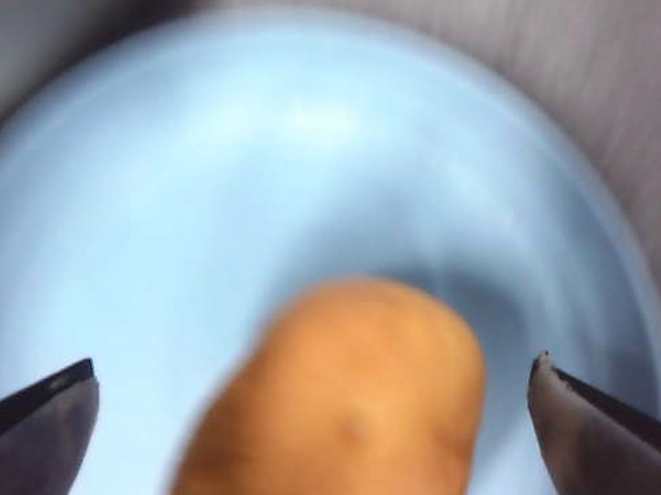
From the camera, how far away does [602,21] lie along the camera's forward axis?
7.11 inches

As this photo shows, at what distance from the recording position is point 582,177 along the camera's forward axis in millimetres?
154

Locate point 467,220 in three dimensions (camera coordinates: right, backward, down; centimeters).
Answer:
(3.8, -17.2, -0.7)

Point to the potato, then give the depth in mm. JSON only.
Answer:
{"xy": [334, 430], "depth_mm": 117}

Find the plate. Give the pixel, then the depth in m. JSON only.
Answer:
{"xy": [141, 230], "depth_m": 0.187}

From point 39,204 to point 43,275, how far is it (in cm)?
2.2

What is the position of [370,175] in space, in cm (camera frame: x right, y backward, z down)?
(1.1, -17.9, -2.1)

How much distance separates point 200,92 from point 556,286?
0.114 metres

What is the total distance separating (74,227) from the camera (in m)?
0.187

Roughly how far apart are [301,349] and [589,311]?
81mm

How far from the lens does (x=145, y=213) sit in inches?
7.39

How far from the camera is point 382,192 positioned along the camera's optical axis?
0.584 ft

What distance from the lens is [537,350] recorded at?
164 millimetres

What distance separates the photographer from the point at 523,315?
0.166m

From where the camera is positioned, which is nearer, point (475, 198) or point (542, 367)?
point (542, 367)

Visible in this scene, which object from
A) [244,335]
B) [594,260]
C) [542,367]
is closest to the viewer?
[542,367]

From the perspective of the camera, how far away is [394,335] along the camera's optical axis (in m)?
0.123

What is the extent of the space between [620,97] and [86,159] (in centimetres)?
15.5

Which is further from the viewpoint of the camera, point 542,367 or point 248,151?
point 248,151
